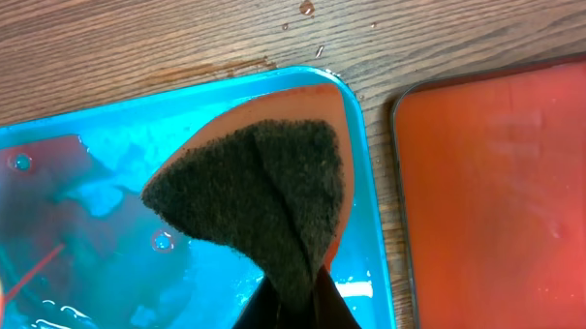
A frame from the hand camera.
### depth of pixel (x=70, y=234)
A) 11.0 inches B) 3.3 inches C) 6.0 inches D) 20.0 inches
A

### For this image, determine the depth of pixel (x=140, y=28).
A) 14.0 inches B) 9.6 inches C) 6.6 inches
B

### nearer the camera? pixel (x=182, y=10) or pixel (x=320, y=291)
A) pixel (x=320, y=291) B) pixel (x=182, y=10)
A

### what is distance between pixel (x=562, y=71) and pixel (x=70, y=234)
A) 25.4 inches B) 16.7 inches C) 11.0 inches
B

